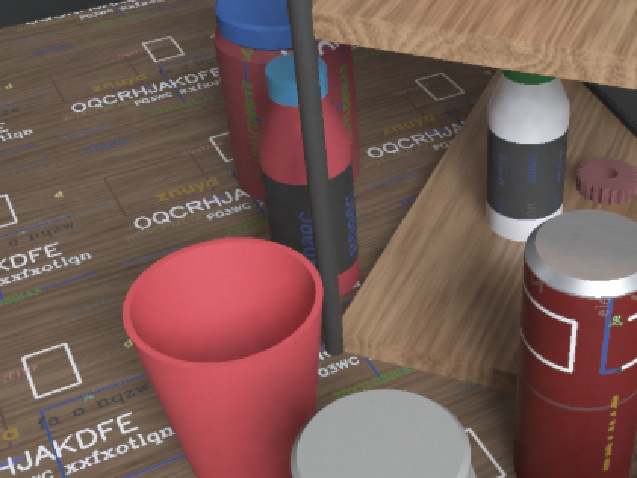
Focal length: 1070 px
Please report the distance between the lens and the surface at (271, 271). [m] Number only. 0.487
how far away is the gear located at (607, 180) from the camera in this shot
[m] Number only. 0.620
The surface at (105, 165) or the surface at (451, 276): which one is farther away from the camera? surface at (105, 165)
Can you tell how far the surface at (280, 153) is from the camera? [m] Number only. 0.539
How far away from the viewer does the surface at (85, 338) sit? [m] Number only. 0.586
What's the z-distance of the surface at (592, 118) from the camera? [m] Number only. 0.696
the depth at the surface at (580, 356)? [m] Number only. 0.401
